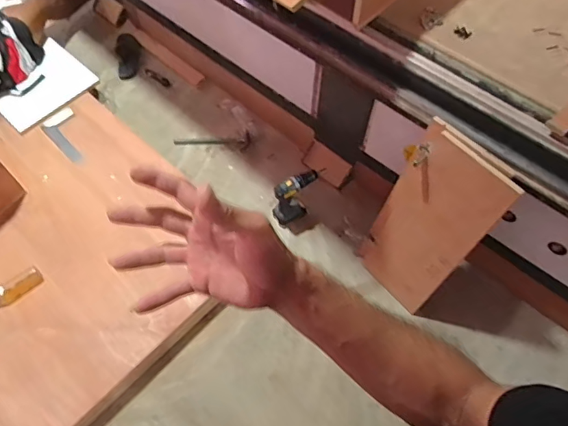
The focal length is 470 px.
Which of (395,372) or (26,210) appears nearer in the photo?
(395,372)

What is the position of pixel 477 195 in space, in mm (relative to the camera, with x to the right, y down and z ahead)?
(492, -44, 1230)

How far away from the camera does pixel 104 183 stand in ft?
5.61

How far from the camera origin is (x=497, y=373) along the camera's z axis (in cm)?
147.4

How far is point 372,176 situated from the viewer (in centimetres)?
172.5

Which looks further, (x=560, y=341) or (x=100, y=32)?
(x=100, y=32)

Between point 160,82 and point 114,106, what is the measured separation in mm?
234

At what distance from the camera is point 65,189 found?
1.72 meters

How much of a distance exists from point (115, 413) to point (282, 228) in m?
0.82

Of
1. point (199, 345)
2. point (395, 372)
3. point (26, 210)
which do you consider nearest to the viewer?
point (395, 372)

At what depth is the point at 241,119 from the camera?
6.524ft

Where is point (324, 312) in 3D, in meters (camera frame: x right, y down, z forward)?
(0.037, 0.093, 0.440)

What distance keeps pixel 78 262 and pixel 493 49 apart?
4.586 feet

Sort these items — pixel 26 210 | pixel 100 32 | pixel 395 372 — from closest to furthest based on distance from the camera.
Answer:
1. pixel 395 372
2. pixel 26 210
3. pixel 100 32

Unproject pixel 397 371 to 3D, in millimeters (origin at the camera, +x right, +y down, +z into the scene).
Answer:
(107, 150, 452)

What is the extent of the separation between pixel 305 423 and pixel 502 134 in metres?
0.99

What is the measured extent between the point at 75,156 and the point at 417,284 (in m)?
1.34

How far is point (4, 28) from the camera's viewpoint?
6.073 feet

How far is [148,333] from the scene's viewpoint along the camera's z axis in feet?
4.75

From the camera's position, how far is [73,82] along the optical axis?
1.97 metres

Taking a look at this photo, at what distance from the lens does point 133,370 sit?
1.42 meters

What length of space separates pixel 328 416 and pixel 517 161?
902mm

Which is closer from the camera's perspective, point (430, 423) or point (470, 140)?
point (430, 423)
